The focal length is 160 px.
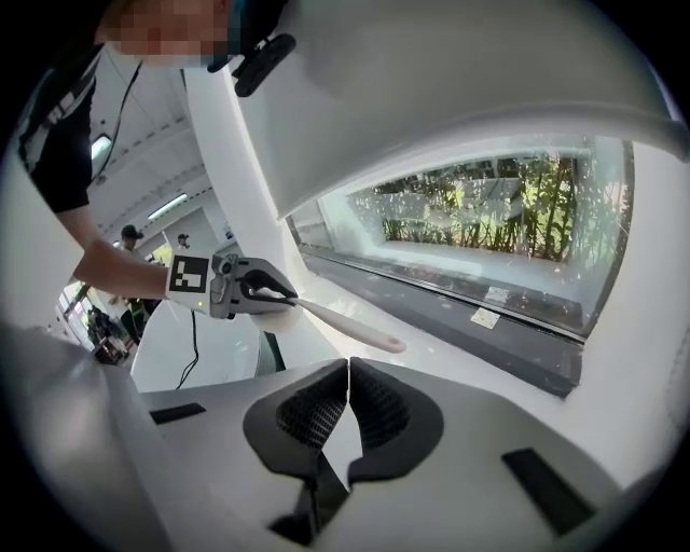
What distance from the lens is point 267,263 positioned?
260 mm

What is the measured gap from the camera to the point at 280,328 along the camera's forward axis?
25.5 centimetres

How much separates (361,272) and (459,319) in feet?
1.127

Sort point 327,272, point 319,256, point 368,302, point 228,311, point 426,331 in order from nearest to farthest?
point 228,311 → point 426,331 → point 368,302 → point 327,272 → point 319,256

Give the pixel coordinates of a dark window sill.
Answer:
(453, 313)

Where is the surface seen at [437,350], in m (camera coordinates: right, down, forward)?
(0.167, 0.133, 0.264)

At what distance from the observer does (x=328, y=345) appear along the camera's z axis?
1.208 ft

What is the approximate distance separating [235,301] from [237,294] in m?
0.011

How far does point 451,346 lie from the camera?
0.845 ft

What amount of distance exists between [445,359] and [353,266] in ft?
1.423

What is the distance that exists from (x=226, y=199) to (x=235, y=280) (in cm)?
52.8

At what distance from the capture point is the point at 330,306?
0.515 meters

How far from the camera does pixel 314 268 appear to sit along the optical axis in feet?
2.638

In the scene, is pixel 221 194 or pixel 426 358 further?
pixel 221 194

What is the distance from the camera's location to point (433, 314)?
0.285 m

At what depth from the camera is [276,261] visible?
70.7cm

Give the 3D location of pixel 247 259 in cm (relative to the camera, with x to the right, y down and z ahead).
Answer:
(-16.4, -3.2, 24.7)
